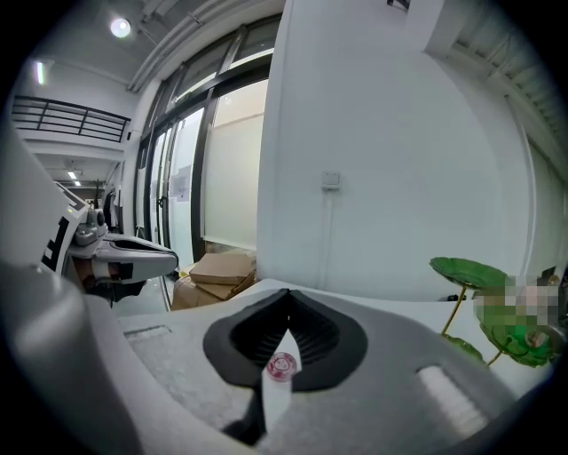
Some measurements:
Of the spot at column 232, row 109 and the spot at column 346, row 151, the more remote from the camera is the spot at column 232, row 109.
The distance from the camera to the spot at column 248, row 137 is 104.2 centimetres.
The extra depth of the spot at column 212, row 118 over the spot at column 366, row 142 is 65.7 centimetres.
The spot at column 248, row 137 lies at a distance from the spot at column 332, row 121 of about 79.7 centimetres.
